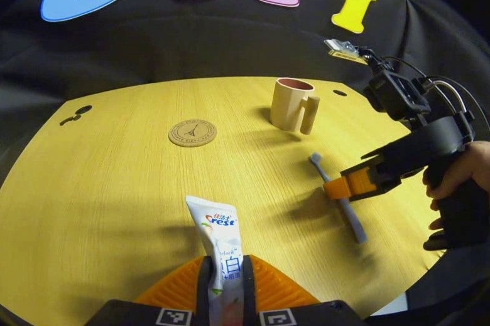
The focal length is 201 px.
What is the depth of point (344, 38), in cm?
46.9
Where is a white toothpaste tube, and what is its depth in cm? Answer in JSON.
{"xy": [221, 253], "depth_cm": 12.8}
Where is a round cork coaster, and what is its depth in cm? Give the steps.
Pixel: (192, 133)
Endpoints: (168, 133), (216, 133)
Span in the image = 216 − 168 = 48 px
Real span ≈ 9.0 cm
Distance = focal length × real span / span in the image = 201 × 9.0 / 48 = 37.7 cm
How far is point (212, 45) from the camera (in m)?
0.475
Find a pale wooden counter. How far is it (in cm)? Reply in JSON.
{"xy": [91, 191], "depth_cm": 25.3}
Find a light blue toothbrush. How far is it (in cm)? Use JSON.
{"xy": [352, 220], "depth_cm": 22.5}
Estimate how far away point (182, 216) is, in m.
0.237
